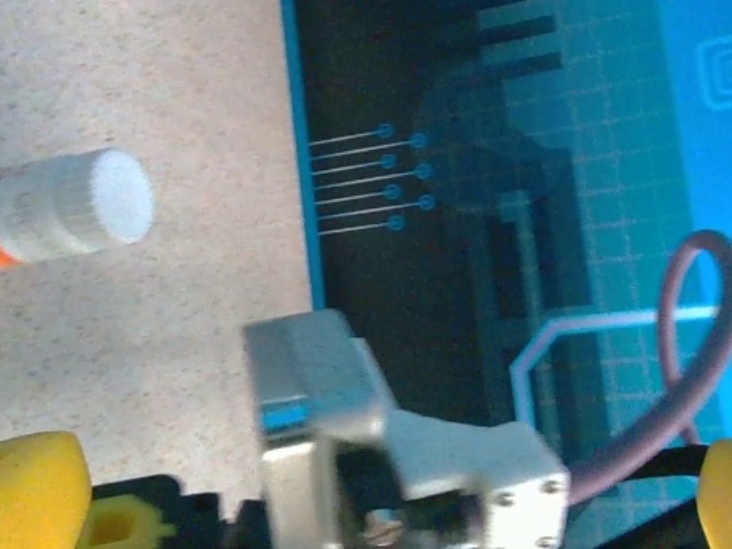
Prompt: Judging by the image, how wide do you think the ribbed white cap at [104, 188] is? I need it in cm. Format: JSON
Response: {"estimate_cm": 4.1}

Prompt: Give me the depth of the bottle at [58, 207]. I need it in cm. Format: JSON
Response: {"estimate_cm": 24.9}

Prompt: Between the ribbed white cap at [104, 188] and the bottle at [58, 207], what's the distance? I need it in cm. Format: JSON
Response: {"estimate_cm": 1.9}

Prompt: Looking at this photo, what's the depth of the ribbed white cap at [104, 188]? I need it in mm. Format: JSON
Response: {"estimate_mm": 252}

